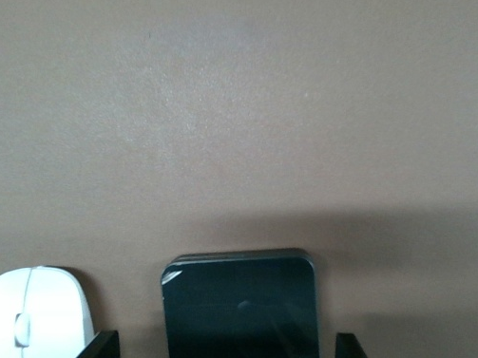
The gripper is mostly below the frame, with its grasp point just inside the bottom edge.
1. How far does the TCP still need to travel forward to reach the level of the phone near (x=241, y=335)?
0.3 inches
2. What's the horizontal offset of the phone near (x=241, y=335) from the tool tip in this view?
0.2 inches right
